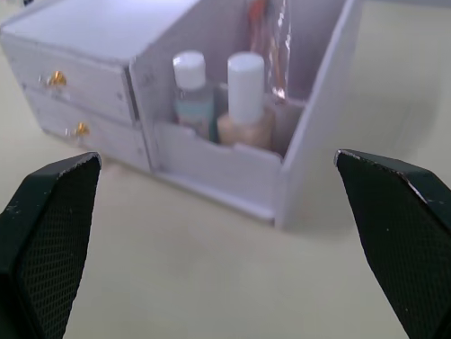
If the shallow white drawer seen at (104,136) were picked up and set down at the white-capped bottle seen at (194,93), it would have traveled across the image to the right.
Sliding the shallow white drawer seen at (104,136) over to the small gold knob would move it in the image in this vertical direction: up.
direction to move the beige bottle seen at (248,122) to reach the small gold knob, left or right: left
